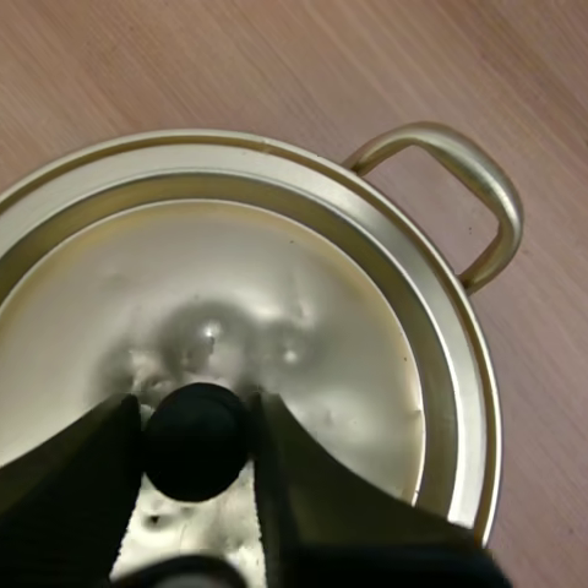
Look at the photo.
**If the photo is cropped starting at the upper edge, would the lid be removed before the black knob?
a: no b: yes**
b

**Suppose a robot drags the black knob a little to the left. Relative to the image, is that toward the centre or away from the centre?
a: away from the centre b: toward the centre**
a

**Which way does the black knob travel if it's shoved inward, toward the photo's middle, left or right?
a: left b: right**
b

